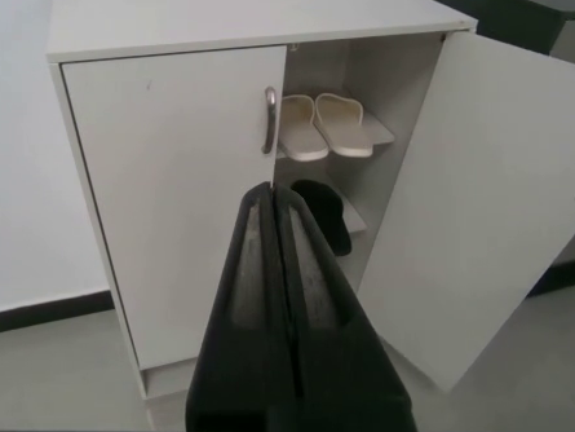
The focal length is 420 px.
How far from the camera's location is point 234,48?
1.363 feet

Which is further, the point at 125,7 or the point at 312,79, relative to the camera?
the point at 312,79

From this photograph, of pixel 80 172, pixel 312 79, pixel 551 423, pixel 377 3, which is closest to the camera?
pixel 80 172

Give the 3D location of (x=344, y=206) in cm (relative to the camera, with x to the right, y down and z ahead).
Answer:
(10.8, -1.9, 84.7)

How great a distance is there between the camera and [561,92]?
0.511 meters

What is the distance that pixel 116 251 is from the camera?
1.699 feet

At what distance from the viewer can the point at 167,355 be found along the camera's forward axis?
2.403ft

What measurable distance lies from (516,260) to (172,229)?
488 mm

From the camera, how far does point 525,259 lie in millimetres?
634

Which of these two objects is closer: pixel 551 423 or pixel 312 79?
pixel 312 79

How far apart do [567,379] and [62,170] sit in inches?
47.26

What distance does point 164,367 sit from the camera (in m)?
0.876

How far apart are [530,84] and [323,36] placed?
26.0 centimetres

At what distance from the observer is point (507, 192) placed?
602 mm

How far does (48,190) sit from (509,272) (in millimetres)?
769

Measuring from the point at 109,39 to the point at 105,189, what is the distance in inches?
6.33

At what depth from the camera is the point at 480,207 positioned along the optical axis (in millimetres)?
636

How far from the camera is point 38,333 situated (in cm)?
90.3

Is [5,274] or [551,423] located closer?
[5,274]

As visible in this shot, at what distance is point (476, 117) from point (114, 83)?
0.451 meters

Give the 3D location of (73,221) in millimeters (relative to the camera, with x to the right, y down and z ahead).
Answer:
(-421, 12, 780)

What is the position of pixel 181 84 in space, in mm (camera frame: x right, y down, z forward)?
(-107, -132, 413)

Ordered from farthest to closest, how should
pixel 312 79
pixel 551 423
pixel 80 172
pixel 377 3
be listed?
pixel 551 423 → pixel 312 79 → pixel 377 3 → pixel 80 172
